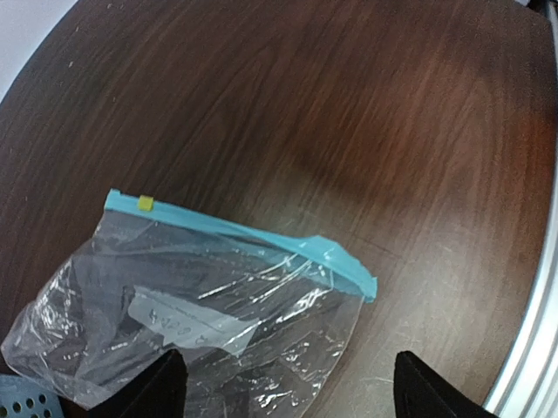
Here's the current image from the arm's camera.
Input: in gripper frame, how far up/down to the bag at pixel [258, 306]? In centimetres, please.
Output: down by 4.3
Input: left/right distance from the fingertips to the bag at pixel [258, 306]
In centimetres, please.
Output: left by 2.1
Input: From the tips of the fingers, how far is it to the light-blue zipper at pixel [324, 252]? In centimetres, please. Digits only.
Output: 9.3
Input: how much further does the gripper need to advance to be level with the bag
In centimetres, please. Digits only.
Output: 8.2
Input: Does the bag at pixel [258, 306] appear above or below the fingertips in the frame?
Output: above
